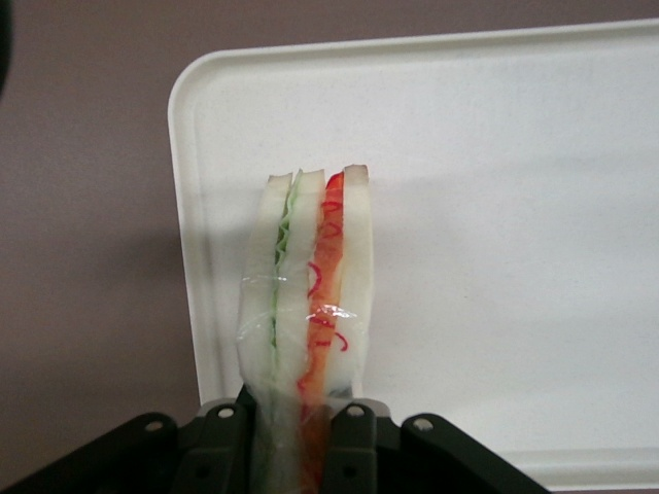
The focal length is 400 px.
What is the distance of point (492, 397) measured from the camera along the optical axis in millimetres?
249

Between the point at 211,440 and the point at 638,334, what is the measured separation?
0.258m

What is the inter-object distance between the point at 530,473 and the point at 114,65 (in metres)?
0.358

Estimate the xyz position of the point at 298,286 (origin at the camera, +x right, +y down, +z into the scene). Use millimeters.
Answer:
(-12, 12, 142)

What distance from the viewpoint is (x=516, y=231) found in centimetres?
23.4

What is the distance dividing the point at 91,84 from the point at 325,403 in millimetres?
230

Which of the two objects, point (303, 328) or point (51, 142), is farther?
point (51, 142)

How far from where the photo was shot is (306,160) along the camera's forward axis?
0.232m

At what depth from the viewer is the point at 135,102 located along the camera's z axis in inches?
9.17

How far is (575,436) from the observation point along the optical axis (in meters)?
0.251

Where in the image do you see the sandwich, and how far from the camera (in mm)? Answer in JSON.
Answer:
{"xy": [309, 278], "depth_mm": 144}

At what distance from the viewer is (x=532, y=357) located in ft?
0.804

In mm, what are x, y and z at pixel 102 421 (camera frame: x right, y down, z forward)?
(-152, 112, 263)

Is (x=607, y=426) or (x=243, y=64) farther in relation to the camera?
(x=607, y=426)

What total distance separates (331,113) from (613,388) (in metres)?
0.240

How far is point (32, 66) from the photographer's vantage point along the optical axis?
0.232m

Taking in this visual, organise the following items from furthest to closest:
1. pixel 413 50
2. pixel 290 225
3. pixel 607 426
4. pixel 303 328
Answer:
pixel 607 426, pixel 413 50, pixel 290 225, pixel 303 328

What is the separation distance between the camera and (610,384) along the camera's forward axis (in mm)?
246

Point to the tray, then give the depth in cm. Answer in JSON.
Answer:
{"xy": [495, 205], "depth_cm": 23.2}
